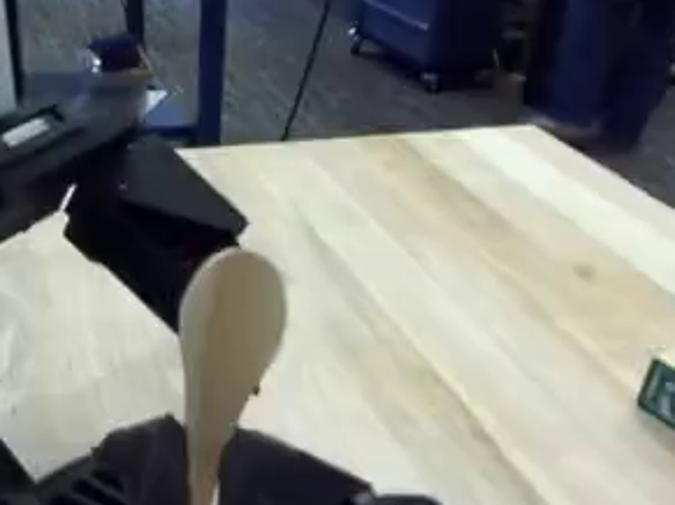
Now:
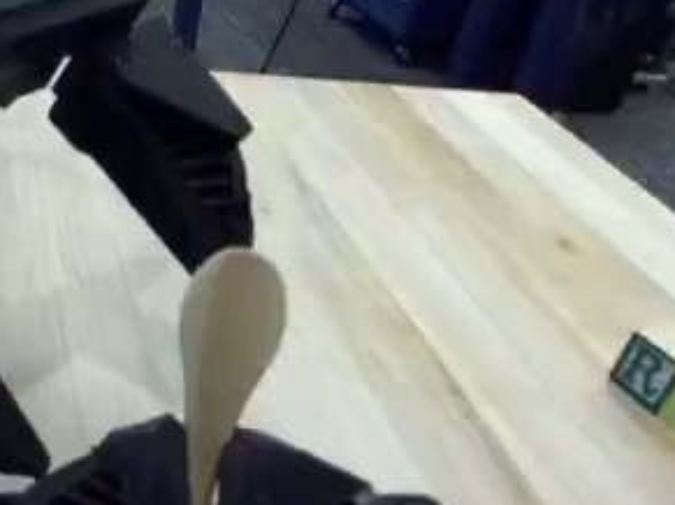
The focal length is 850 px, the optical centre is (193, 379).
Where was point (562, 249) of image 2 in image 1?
[582, 278]
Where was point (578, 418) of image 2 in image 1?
[607, 448]
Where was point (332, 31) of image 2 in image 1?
[357, 67]
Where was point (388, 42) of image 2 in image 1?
[414, 71]
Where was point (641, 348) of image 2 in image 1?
[662, 373]
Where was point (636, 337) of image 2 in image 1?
[656, 362]
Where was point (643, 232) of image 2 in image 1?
[665, 250]
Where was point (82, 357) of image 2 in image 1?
hidden
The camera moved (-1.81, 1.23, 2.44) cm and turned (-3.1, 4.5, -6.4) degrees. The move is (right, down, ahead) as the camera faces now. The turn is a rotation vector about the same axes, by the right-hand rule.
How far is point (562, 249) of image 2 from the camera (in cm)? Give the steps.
Match in image 1: (582, 278)
Lens distortion: small
Without the rotation = (582, 278) rotated by (3.1, -4.5, 6.4) degrees = (517, 274)
Shift in x = 517 − 562 = -45 px
Pixels from centre = 517 − 193 = 324 px
Depth = (focal length × move right − pixels from centre × move ahead) ÷ shift = (850 × (-1.81) − 324 × 2.44) ÷ (-45) = (-1538.5 − 790.56) ÷ (-45) = -2329.06 ÷ (-45) = 51.8 cm
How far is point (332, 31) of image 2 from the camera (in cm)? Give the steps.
Match in image 1: (357, 67)
Lens distortion: small
Without the rotation = (357, 67) rotated by (3.1, -4.5, 6.4) degrees = (328, 35)
Shift in x = 328 − 332 = -4 px, too small to triangulate
Estimated depth ≈ 369.9 cm
